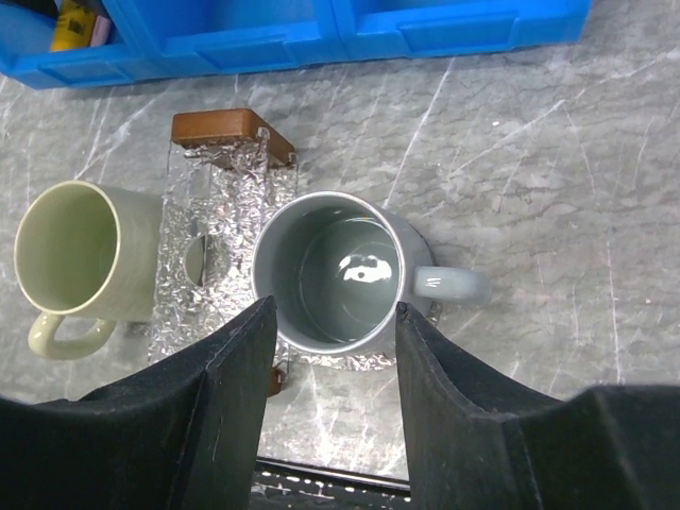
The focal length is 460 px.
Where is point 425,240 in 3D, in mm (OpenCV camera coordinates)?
(61, -10, 329)

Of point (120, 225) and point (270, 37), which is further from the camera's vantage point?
point (270, 37)

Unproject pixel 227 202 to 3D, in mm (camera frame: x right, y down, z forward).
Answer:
(-73, -34, 303)

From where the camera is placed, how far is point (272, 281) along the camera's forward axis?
0.926 feet

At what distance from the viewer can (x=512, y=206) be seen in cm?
31.3

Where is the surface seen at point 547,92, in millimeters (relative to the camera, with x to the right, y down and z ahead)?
(144, -113, 315)

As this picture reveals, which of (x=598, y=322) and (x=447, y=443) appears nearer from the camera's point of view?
(x=447, y=443)

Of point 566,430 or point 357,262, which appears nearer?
point 566,430

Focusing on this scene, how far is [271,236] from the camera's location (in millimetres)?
273

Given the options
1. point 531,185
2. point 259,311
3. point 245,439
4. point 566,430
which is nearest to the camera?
point 566,430

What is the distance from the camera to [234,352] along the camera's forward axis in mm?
98

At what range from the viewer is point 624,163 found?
295 mm

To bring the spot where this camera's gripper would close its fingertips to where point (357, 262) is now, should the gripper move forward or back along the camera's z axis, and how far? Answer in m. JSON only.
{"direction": "forward", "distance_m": 0.190}

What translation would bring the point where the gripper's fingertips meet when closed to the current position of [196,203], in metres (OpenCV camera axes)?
(-0.094, -0.052, 0.161)

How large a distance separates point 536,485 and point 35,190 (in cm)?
51.6

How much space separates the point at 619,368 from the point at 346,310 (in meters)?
0.180

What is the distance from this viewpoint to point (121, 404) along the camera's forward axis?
2.62 inches

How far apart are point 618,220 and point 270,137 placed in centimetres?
23.7

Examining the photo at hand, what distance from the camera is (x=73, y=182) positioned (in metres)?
0.311

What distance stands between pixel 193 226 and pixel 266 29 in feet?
0.484

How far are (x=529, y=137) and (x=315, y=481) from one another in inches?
11.29

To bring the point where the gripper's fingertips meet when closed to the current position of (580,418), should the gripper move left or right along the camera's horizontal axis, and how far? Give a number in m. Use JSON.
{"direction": "right", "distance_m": 0.020}

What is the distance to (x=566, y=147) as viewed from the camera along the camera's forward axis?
307 mm

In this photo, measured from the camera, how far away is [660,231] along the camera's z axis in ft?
0.933

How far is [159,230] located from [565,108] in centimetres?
29.2

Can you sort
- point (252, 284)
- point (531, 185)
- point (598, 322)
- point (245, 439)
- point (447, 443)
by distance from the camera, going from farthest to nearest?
point (531, 185), point (598, 322), point (252, 284), point (245, 439), point (447, 443)

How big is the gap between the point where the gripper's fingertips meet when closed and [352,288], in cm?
18.8
